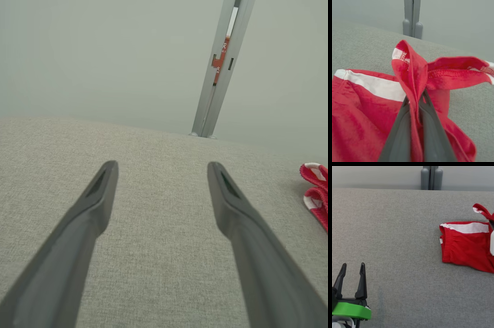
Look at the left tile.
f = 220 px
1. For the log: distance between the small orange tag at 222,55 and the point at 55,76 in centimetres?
The straight-line distance between the small orange tag at 222,55 and the point at 55,76 is 52.7 cm.
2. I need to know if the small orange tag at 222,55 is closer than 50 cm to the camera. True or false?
false
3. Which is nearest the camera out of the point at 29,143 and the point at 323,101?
Of the point at 29,143 and the point at 323,101, nearest the camera position is the point at 29,143.
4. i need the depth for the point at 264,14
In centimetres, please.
From the viewpoint of this photo, the point at 264,14 is 60.2 cm away.
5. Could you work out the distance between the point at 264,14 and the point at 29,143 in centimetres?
The real-world distance between the point at 264,14 and the point at 29,143 is approximately 67.6 cm.
